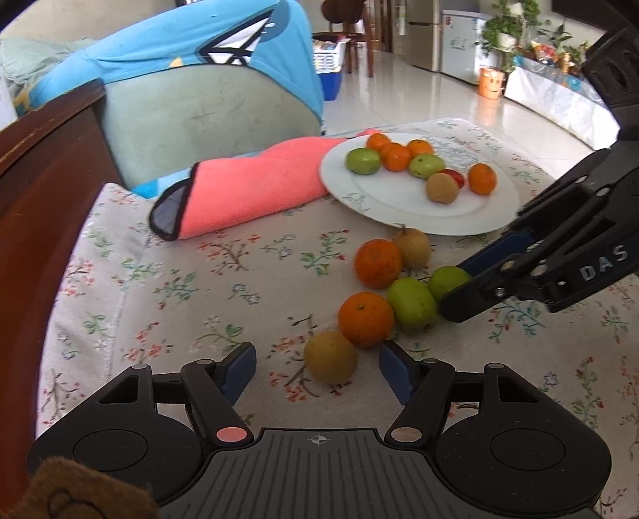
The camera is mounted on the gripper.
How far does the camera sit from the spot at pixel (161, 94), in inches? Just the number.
11.9
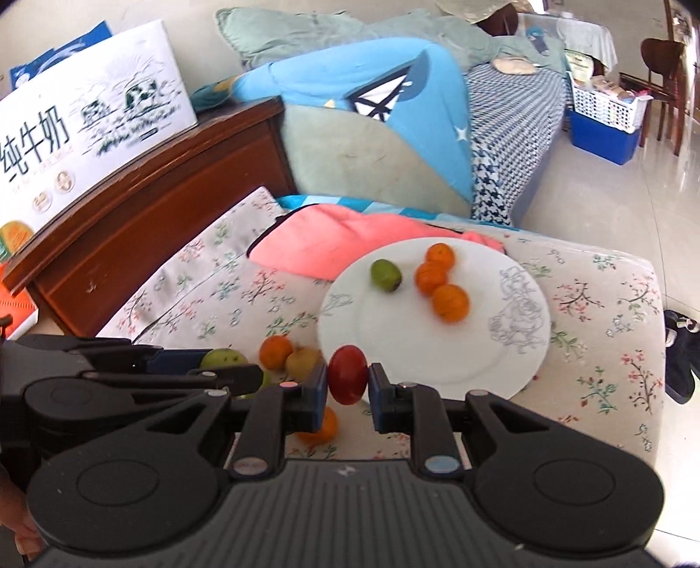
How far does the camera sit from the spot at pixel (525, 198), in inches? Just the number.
29.7
